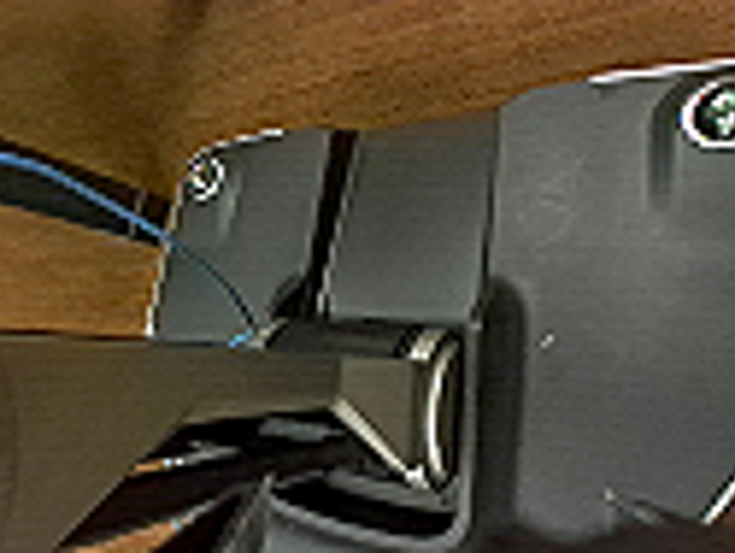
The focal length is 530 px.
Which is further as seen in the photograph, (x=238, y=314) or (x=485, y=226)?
(x=238, y=314)

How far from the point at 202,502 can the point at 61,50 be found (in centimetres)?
111.6

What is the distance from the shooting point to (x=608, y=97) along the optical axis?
0.46 metres

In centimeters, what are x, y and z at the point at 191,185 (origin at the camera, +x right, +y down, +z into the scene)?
(-22.7, -11.8, 68.0)

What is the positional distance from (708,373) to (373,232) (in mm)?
330

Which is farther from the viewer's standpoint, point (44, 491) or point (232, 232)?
point (232, 232)

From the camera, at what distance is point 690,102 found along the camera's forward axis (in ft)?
1.40

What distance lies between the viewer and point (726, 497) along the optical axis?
1.179 feet

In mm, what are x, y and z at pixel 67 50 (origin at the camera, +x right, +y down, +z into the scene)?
(-596, -452, 1045)

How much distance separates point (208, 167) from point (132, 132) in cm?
37.5

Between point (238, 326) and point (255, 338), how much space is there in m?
0.14

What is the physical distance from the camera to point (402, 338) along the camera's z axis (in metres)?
0.40

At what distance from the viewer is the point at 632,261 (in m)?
0.42

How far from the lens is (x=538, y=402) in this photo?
41.9cm

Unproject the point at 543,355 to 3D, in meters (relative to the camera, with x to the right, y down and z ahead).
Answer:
(0.141, 0.064, 0.428)

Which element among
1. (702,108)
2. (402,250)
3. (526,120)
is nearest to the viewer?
(702,108)

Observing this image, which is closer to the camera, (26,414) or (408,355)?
(26,414)

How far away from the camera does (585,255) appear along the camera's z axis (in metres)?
0.44

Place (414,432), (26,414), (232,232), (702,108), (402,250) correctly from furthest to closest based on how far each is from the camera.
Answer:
1. (232,232)
2. (402,250)
3. (702,108)
4. (414,432)
5. (26,414)

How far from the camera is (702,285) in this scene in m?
0.40

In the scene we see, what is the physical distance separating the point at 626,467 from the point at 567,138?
274 millimetres

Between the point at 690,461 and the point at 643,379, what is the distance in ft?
0.20

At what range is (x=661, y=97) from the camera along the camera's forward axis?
443 mm
